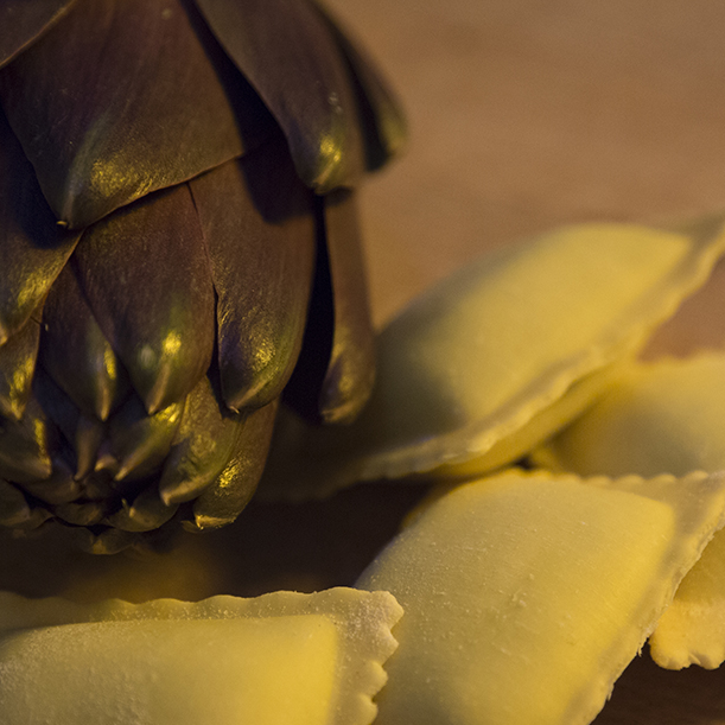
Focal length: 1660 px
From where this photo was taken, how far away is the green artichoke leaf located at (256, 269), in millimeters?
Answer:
161
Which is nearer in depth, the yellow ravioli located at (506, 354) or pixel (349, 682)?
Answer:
pixel (349, 682)
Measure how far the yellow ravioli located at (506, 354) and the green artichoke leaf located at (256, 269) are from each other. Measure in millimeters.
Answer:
29
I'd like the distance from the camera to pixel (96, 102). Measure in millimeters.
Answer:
155
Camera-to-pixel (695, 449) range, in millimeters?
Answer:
169
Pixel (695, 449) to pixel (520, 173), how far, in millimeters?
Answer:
75
